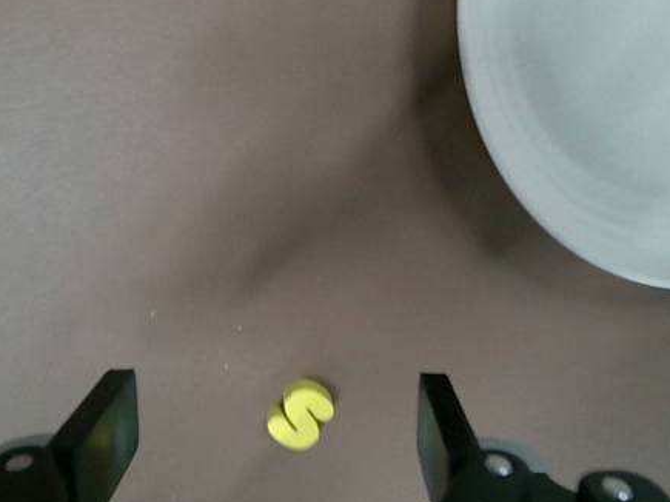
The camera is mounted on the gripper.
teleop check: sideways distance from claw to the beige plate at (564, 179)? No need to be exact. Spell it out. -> right: ten centimetres
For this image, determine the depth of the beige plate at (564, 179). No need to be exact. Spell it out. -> twenty-two centimetres
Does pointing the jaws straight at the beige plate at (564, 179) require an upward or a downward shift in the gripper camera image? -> up
